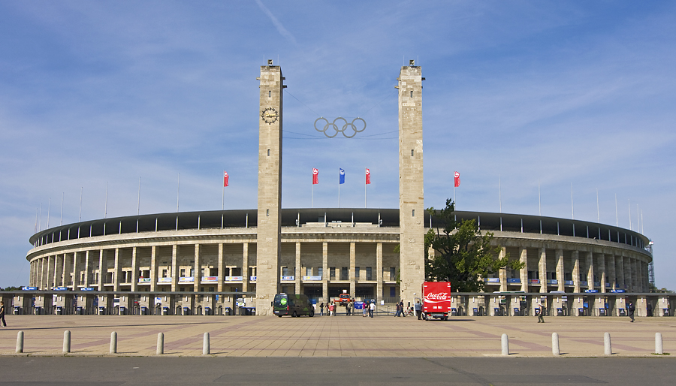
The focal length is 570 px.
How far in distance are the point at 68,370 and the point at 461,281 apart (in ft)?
165

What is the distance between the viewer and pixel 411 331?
107ft

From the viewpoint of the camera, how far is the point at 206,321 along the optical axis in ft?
148

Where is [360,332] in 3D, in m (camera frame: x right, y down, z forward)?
(1.31, 7.95, 32.44)

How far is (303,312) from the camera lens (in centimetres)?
5594

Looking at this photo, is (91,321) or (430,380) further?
(91,321)

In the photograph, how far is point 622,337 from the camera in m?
28.0

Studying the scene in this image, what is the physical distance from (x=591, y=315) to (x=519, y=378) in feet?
168

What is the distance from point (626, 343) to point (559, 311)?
36.7m

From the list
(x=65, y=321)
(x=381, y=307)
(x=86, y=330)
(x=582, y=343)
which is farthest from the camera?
(x=381, y=307)

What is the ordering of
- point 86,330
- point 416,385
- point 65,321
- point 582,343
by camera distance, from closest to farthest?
point 416,385 < point 582,343 < point 86,330 < point 65,321

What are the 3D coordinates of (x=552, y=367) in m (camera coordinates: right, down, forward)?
(6.36, 5.18, 16.86)

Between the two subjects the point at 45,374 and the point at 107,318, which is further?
the point at 107,318

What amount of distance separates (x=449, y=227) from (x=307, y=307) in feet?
61.8

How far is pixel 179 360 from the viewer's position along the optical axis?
18.4 m

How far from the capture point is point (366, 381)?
13.9 m

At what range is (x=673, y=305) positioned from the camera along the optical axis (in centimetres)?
5928

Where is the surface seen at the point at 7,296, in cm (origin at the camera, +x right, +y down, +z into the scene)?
(-3417, 1067, 5869)

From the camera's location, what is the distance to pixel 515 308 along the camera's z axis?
58000 mm

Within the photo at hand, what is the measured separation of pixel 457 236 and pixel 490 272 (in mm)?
5231

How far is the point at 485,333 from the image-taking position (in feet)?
103

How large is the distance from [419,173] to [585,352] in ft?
140
